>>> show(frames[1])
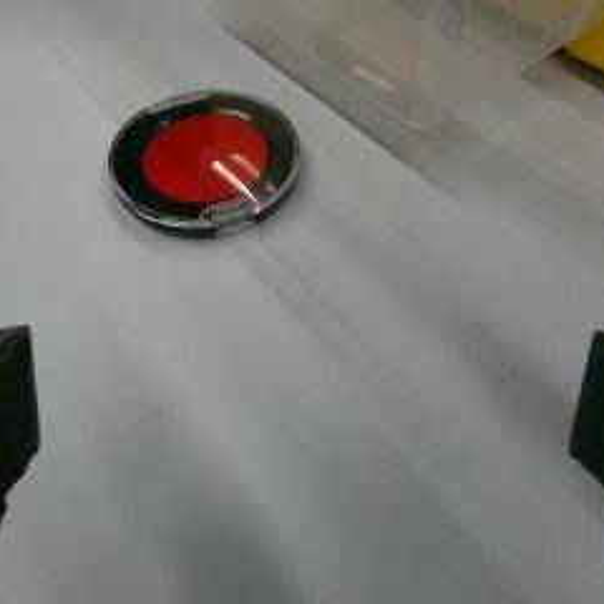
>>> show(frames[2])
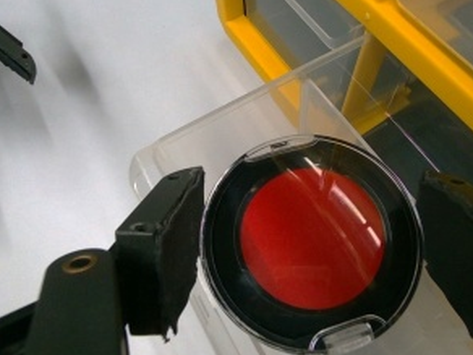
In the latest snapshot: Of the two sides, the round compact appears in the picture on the right.
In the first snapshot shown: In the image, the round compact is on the left.
